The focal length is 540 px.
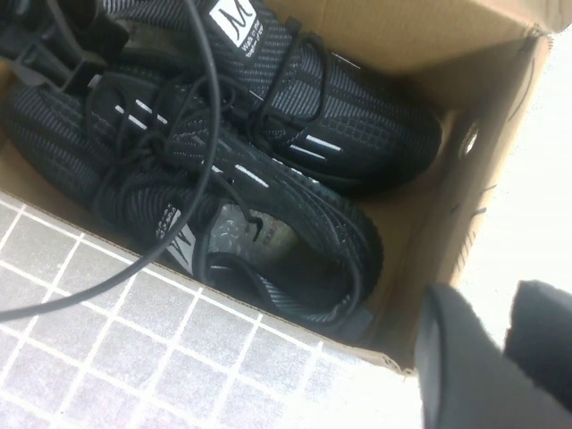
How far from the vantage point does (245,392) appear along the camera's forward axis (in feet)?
1.25

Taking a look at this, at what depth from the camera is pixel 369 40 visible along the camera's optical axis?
386 mm

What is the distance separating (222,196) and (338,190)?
104mm

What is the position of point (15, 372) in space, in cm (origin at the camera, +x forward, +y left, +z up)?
(37.8, 18.3, -10.6)

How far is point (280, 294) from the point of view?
321 mm

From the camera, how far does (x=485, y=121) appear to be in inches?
13.87

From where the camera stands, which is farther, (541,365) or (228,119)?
(228,119)

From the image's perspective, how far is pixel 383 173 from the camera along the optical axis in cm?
38.0

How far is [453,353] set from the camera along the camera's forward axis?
85mm

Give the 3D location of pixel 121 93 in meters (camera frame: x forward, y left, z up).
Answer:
(0.336, 0.098, 0.079)

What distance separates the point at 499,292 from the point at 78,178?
1.015ft

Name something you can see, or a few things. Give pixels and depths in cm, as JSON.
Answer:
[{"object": "shoe", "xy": [295, 89], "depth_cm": 35.3}]

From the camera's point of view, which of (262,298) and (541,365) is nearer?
(541,365)

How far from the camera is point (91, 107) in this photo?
0.34 m

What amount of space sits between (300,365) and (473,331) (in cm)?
30.8

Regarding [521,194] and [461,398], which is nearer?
[461,398]

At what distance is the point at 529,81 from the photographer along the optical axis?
0.986 ft

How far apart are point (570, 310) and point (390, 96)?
0.30m
